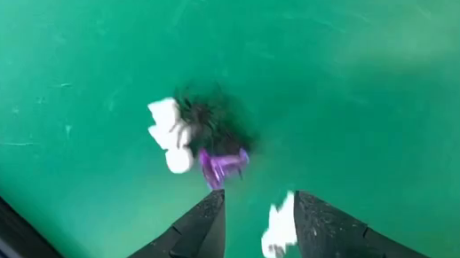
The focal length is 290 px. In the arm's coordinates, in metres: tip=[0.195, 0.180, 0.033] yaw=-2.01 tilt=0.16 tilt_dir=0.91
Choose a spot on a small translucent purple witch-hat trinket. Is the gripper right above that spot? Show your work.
Small translucent purple witch-hat trinket: pixel (218, 166)
Going straight down, the gripper lands at: (266, 167)
Offset right in the picture ≈ -0.023 m
Offset up in the picture ≈ 0.002 m
Picture right, in the arm's axes = (cos(yaw), sin(yaw)) = (cos(-2.01), sin(-2.01)) = (-0.425, -0.905)
Picture up, in the arm's axes = (-sin(yaw), cos(yaw)) = (0.905, -0.425)
Move = offset right · picture right + offset up · picture up = -0.023 · (-0.425, -0.905) + 0.002 · (0.905, -0.425) = (0.012, 0.020) m
Goal = tip + move = (0.195, 0.180) + (0.012, 0.020) = (0.207, 0.200) m
Distance to move = √(0.012² + 0.020²) = 0.023 m
Lined up (within 0.02 m)? 0.023 ≥ 0.02, so no
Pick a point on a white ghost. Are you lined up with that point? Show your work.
White ghost: pixel (280, 235)
Going straight down, the gripper lands at: (266, 167)
Offset right in the picture ≈ 0.009 m
Offset up in the picture ≈ -0.040 m
Picture right, in the arm's axes = (cos(yaw), sin(yaw)) = (cos(-2.01), sin(-2.01)) = (-0.425, -0.905)
Picture up, in the arm's axes = (-sin(yaw), cos(yaw)) = (0.905, -0.425)
Move = offset right · picture right + offset up · picture up = 0.009 · (-0.425, -0.905) + (-0.040) · (0.905, -0.425) = (-0.040, 0.009) m
Goal = tip + move = (0.195, 0.180) + (-0.040, 0.009) = (0.155, 0.189) m
Distance to move = √((-0.040)² + 0.009²) = 0.041 m
Lined up (within 0.02 m)? 0.041 ≥ 0.02, so no
